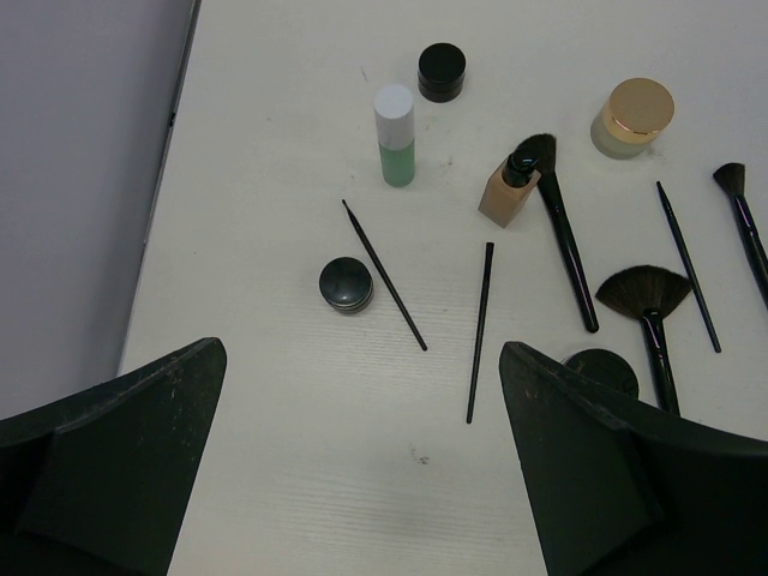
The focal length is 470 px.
<question>If a tape measure were stretched from the tan bottle seen at (510, 185) to the thin brush seen at (663, 195), which way would it unroll in the image, right or left?</question>
<answer>right</answer>
<question>In a sideways sweep starting at the far right edge of the camera view, does the gripper line up with the tan bottle seen at (510, 185) before or after its current spot?</question>
<answer>before</answer>
